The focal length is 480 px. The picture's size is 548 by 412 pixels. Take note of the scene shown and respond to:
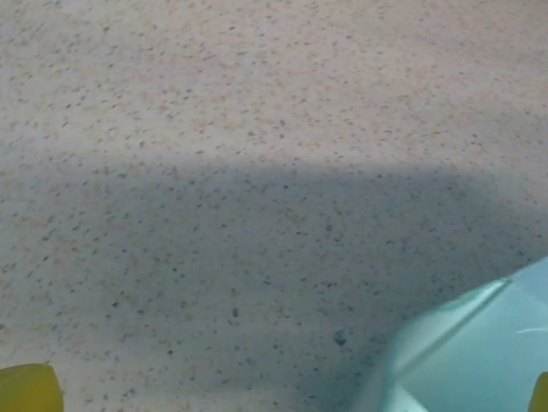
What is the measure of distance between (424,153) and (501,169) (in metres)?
0.072

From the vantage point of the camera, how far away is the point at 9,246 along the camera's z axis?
25.0 cm

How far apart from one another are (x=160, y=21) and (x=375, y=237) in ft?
0.723

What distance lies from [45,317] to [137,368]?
0.053 metres

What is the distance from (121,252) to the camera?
0.265 m

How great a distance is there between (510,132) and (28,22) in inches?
15.09

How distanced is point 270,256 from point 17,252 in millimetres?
138

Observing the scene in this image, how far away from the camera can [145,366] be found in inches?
9.50

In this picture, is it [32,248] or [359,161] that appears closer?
[32,248]

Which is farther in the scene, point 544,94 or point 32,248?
point 544,94

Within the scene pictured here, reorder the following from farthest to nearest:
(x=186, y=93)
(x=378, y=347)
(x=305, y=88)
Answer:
(x=305, y=88)
(x=186, y=93)
(x=378, y=347)

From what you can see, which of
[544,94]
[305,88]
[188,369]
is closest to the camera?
[188,369]

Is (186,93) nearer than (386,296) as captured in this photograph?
No

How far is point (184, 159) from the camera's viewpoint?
30.4 centimetres

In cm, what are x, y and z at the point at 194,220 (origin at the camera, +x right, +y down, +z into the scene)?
(-4.7, 0.9, 28.7)

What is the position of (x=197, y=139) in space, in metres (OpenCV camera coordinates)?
(-0.050, -0.043, 0.314)

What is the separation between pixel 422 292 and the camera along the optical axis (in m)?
0.308

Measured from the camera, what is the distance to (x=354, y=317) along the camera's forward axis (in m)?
0.286

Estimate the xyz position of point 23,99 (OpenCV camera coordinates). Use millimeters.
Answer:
(-151, -64, 292)

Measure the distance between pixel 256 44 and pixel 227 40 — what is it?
0.90 inches

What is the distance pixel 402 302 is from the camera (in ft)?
0.986

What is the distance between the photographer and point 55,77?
0.305 metres

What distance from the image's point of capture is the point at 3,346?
0.749 ft
